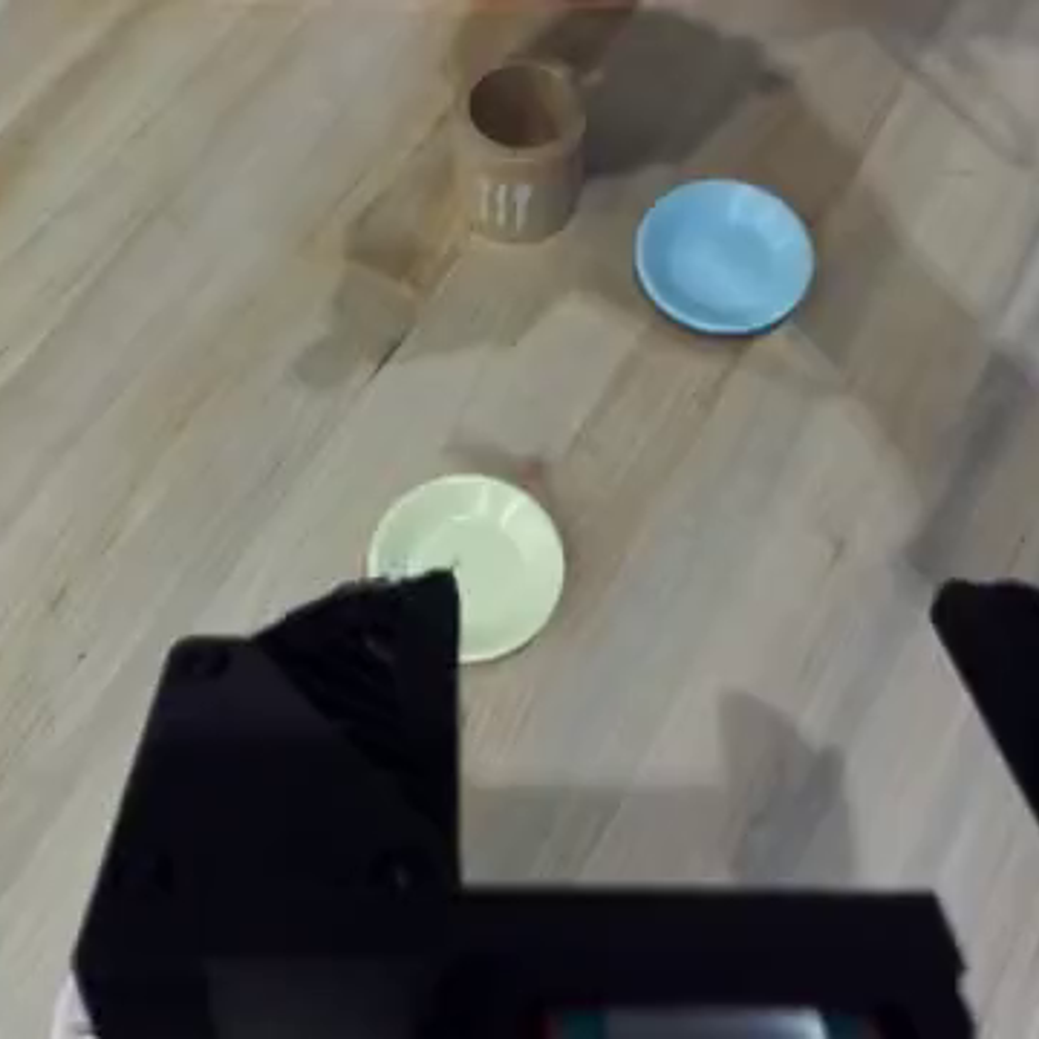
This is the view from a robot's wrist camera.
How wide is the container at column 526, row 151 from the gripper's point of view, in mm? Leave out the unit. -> 50
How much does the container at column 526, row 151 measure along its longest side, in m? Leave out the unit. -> 0.076
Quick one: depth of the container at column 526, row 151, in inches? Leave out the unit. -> 17.2
